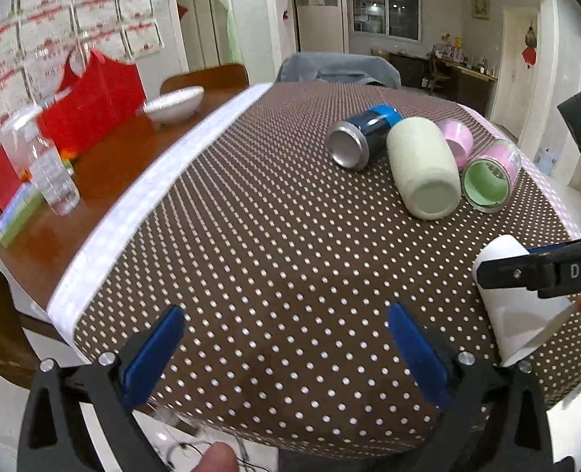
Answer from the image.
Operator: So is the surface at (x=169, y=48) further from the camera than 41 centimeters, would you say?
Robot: yes
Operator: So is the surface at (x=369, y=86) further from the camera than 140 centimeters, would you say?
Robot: no
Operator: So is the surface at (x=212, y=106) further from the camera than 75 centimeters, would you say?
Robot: no
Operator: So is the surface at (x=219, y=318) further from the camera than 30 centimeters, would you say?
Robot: no
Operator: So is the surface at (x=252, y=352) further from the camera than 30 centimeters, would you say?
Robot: no
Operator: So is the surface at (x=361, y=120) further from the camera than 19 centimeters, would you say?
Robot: yes
